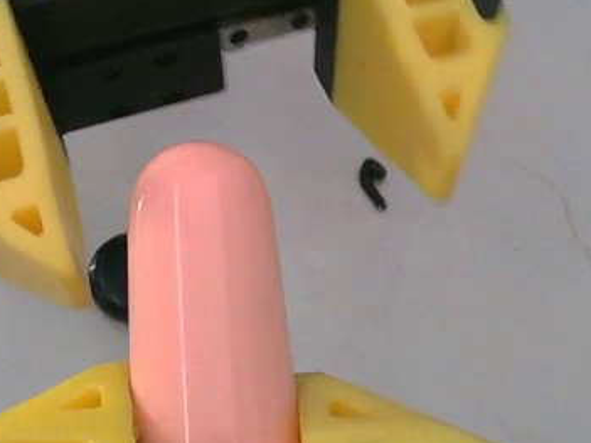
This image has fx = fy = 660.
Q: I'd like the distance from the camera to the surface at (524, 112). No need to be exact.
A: 450mm
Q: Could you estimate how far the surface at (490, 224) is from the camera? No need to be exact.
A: 397mm
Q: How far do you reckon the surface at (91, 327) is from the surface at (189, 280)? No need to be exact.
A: 264mm
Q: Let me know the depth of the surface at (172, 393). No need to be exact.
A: 76mm
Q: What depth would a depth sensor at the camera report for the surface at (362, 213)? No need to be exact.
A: 388mm
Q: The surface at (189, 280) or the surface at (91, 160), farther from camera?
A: the surface at (91, 160)
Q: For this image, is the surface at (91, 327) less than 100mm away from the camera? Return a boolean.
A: false
